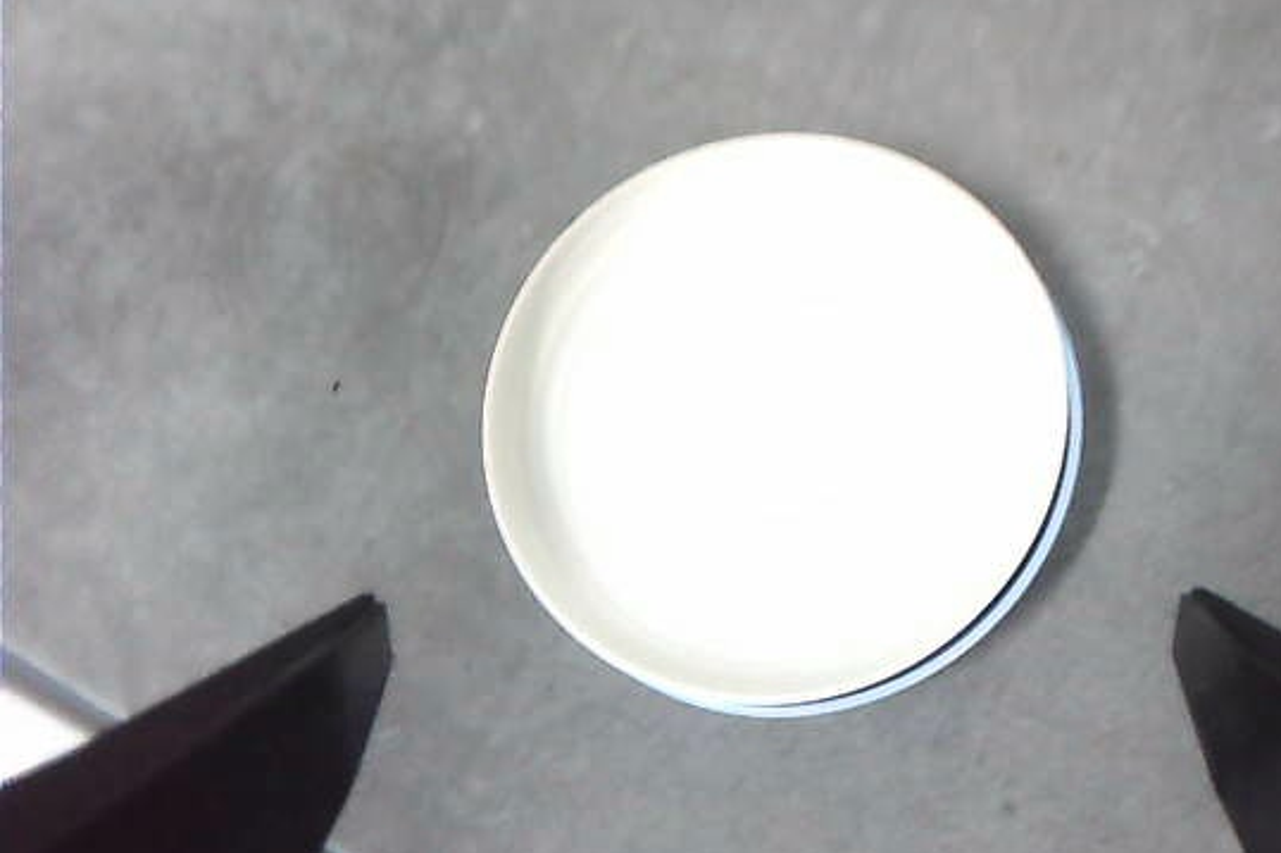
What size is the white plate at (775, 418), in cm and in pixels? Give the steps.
Actual size ≈ 20.4 cm
Edge pixels: (645, 682), (907, 157)
Size in the image = √((907 - 645)² + (682 - 157)²) = 587 px
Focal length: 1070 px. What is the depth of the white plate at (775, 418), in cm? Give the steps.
Depth = focal length × actual size / size in the image = 1070 × 20.4 / 587 = 37.2 cm
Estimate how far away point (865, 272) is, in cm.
41.2
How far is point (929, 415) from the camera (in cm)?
38.3
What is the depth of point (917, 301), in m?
0.399
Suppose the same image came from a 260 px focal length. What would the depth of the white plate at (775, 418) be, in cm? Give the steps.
Depth = focal length × actual size / size in the image = 260 × 20.4 / 587 = 9.0 cm
